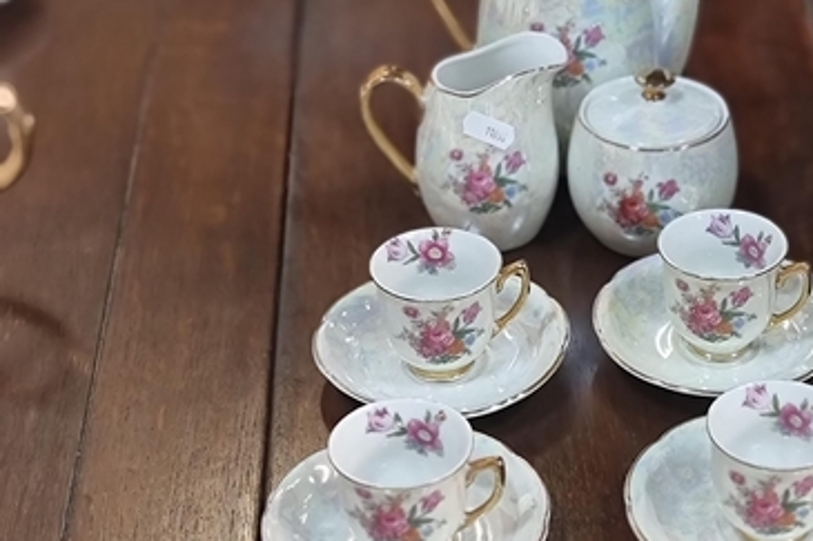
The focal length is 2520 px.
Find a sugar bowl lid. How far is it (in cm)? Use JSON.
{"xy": [653, 112], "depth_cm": 121.8}
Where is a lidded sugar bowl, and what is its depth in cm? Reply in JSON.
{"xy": [649, 156], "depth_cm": 119.6}
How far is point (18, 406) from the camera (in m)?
1.15
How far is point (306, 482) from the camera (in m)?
1.08
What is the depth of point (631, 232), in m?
1.22
